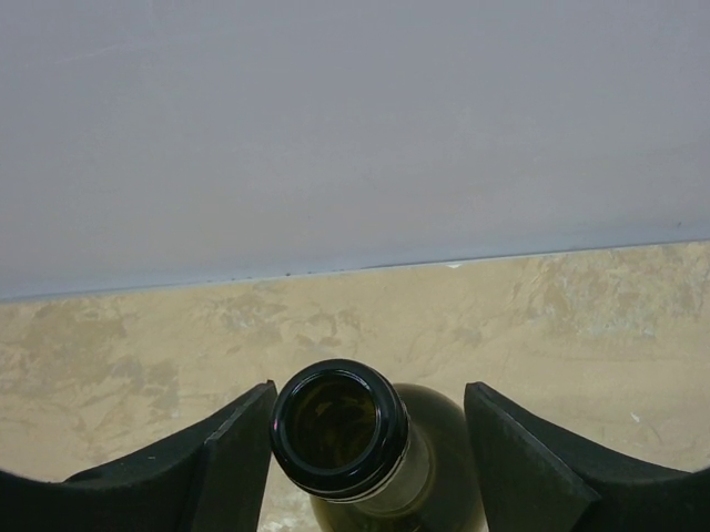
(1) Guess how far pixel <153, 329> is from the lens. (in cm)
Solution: 46.6 cm
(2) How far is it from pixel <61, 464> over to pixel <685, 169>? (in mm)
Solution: 553 mm
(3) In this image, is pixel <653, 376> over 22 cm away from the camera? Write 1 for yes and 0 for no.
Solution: 1
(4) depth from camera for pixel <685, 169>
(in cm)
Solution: 33.6 cm
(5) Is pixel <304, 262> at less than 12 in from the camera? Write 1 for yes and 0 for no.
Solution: 0
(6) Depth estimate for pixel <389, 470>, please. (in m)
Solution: 0.096 m
